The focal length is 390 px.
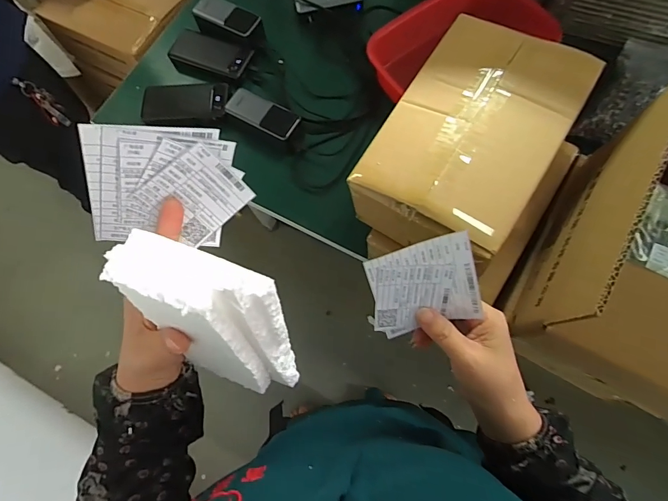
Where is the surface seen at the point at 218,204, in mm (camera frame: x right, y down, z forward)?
(-84, -33, 282)

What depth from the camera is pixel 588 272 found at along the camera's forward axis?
0.315 m

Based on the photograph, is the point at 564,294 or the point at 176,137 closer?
the point at 176,137

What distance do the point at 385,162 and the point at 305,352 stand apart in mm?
1097

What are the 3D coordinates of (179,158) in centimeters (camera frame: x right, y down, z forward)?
(-9.9, -5.9, 25.0)

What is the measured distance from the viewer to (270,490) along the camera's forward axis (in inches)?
10.38

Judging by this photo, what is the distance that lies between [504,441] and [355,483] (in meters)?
0.136

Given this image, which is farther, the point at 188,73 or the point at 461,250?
the point at 188,73

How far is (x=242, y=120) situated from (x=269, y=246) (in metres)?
0.819

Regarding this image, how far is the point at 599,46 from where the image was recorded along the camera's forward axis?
725mm

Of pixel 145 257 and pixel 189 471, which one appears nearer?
pixel 145 257

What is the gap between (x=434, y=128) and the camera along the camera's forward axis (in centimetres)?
42.0

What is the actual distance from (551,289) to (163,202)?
0.352 m

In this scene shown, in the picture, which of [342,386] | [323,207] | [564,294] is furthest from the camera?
[342,386]

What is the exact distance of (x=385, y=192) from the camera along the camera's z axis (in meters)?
0.401

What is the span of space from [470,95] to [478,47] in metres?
0.077

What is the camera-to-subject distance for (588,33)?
0.705 metres

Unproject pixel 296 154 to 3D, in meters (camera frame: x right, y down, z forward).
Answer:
(-0.066, -0.168, 0.678)

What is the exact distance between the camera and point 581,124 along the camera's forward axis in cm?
66.1

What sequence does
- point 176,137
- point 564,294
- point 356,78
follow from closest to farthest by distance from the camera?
point 176,137 → point 564,294 → point 356,78

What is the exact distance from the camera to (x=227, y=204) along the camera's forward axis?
0.284m

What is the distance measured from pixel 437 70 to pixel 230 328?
1.282 feet

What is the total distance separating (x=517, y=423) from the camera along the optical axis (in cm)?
30.5
